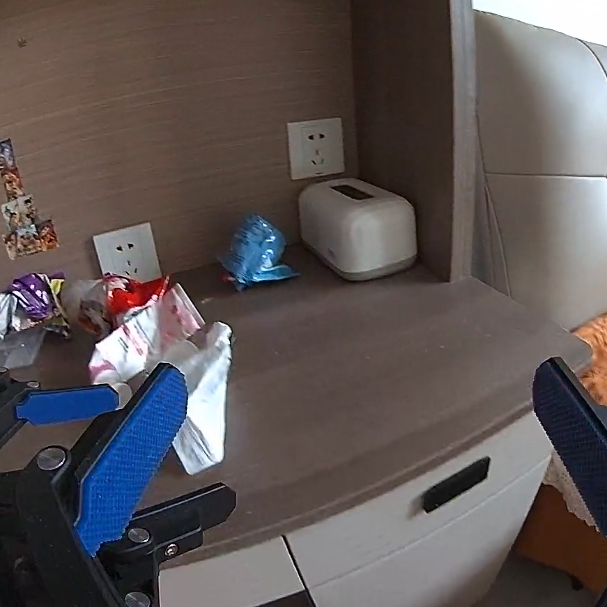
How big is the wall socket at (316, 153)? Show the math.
Actual size ≈ 8.4 cm
Edges: (314, 120), (318, 175)
Size in the image = √((318 − 314)² + (175 − 120)²) = 55 px
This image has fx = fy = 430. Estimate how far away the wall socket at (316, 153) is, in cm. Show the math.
Distance = focal length × actual size / size in the image = 430 × 8.4 / 55 = 65.7 cm
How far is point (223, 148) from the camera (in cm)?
56.5
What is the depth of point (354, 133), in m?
0.648
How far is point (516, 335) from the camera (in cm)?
41.3
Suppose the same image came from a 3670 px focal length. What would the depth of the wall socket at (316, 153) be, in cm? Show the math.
Distance = focal length × actual size / size in the image = 3670 × 8.4 / 55 = 560.5 cm
